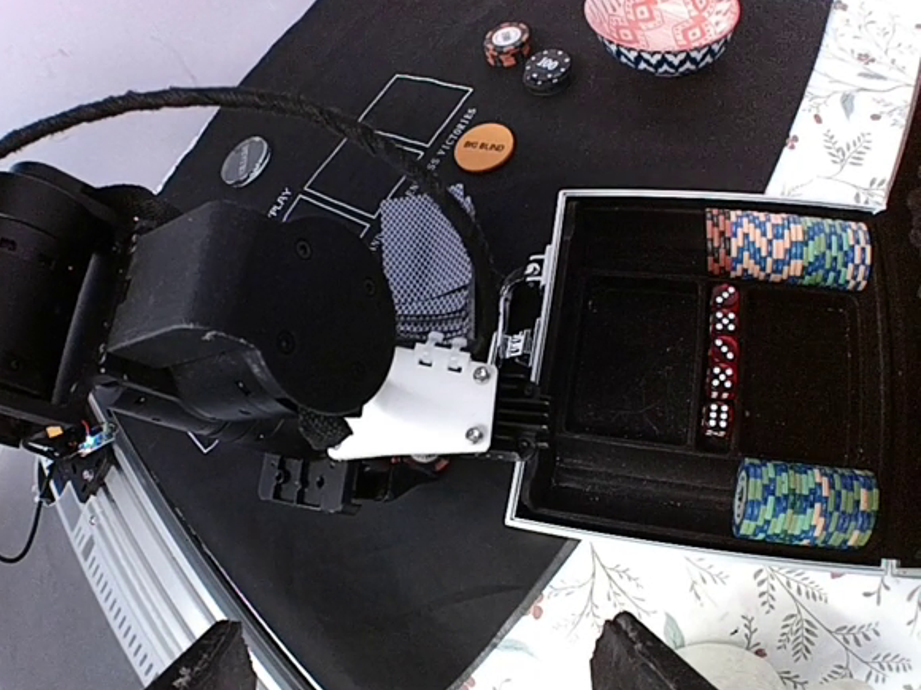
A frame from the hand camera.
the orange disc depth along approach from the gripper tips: 36.6 cm
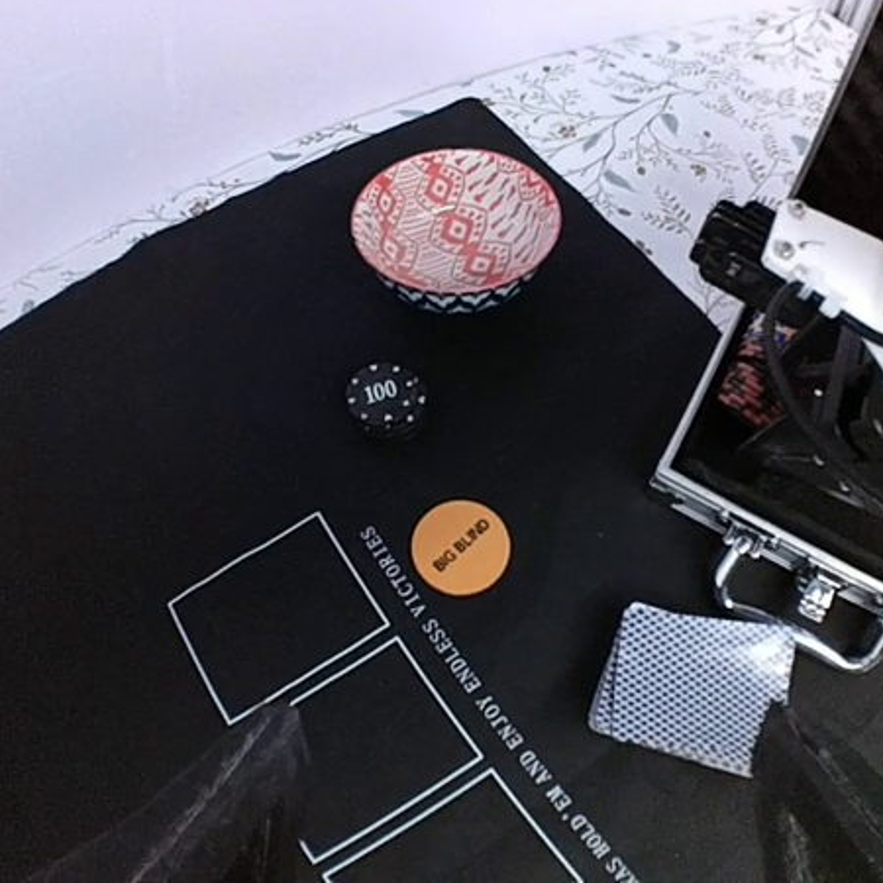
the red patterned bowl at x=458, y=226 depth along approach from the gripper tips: 36.1 cm
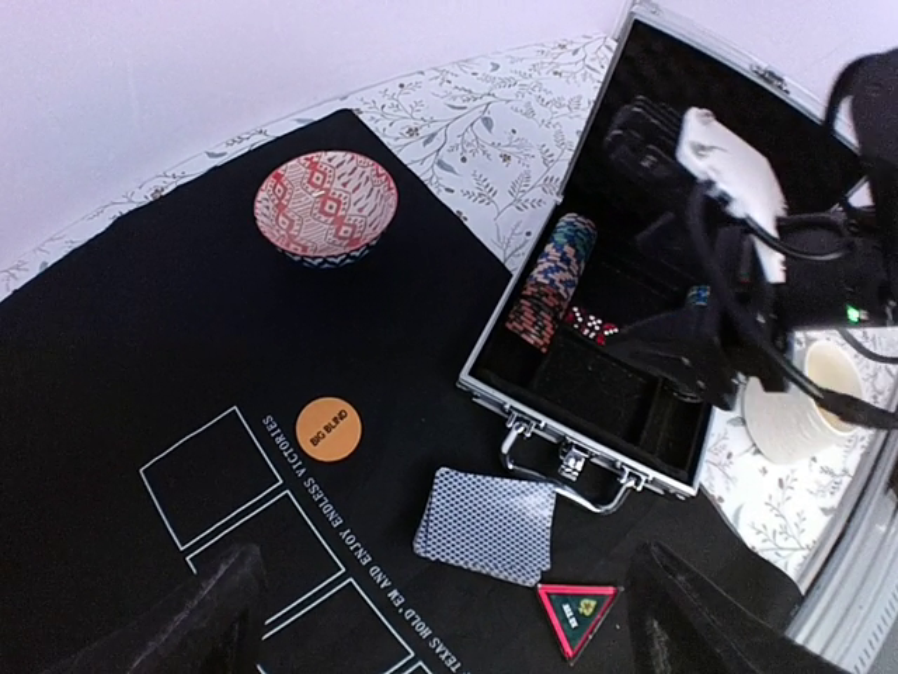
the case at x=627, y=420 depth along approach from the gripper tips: 23.7 cm
